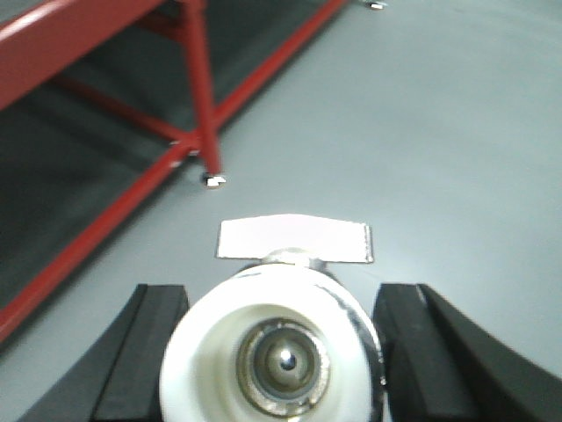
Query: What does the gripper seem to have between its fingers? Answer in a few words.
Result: A round white and silver object
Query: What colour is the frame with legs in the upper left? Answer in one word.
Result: Red
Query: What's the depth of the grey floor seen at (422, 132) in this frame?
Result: 1.66 meters.
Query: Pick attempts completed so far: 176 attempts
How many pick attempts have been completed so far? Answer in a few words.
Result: 176 attempts
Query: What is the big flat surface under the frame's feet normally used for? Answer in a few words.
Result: Walking and standing on
